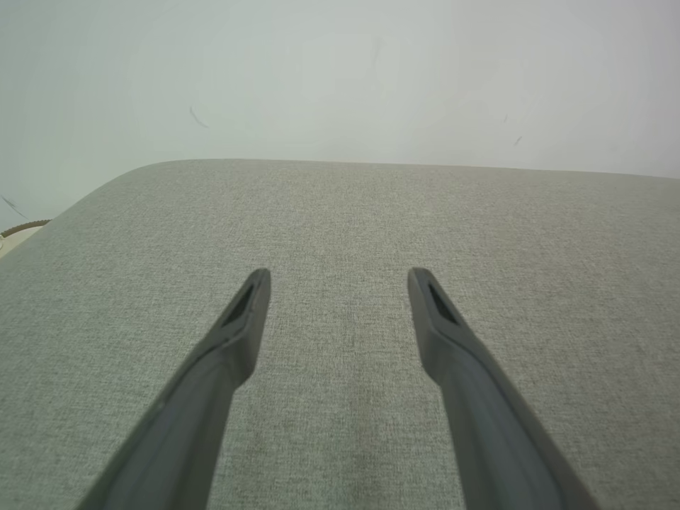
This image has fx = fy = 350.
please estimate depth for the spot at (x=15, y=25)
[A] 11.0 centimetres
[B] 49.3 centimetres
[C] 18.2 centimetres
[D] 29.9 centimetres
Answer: B
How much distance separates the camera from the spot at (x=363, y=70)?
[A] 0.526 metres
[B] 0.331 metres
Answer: A
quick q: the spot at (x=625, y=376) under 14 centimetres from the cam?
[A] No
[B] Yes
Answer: A
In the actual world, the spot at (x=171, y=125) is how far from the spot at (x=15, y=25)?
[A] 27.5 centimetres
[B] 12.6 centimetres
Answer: A
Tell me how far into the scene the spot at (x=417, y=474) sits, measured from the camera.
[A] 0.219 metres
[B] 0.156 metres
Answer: B
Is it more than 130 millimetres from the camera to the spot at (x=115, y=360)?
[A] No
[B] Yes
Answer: B
